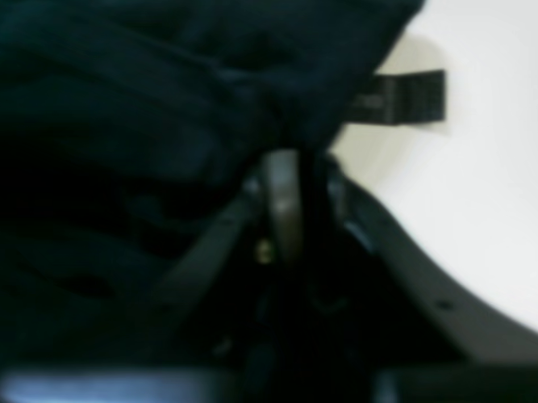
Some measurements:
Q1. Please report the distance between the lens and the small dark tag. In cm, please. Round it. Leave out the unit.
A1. 12

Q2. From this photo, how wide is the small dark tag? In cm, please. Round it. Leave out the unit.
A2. 2

